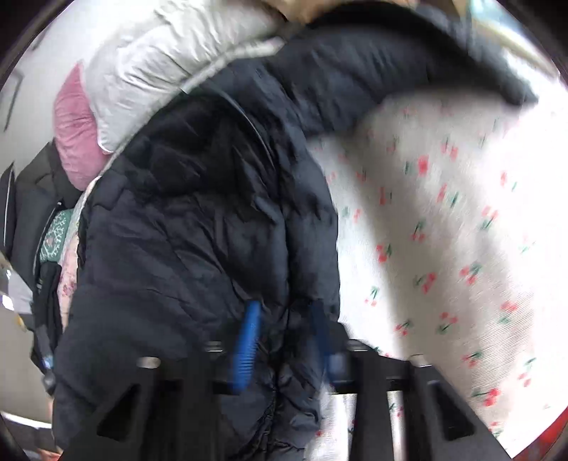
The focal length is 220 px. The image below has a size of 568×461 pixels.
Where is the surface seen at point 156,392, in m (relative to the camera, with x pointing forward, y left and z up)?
(0.050, 0.041, -0.047)

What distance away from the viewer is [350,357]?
0.232ft

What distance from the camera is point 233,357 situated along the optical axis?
72 millimetres

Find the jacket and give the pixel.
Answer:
(199, 227)

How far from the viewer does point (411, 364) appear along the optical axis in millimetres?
63

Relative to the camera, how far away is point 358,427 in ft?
0.132

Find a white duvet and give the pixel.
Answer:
(149, 67)

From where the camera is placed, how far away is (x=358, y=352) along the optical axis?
0.236 ft

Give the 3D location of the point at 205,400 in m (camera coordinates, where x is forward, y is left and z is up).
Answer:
(0.049, 0.023, -0.044)

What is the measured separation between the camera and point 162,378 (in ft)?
0.183

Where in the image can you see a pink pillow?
(74,131)

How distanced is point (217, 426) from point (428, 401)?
2.40 inches

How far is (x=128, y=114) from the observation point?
0.628 meters

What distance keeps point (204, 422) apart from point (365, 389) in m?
0.047

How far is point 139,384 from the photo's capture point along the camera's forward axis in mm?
49
